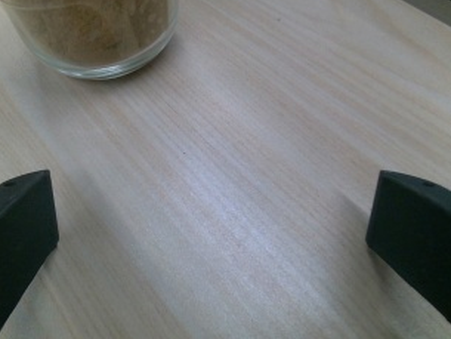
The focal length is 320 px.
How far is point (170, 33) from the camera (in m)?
0.173
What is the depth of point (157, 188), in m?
0.144
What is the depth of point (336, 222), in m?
0.135
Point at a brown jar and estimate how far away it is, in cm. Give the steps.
Pixel: (92, 28)
Edges: (18, 31), (175, 31)
Span in the image = 175 - 18 = 157 px
Real span ~ 7.7 cm
Distance from the camera = focal length * real span / span in the image = 320 * 7.7 / 157 = 15.7 cm
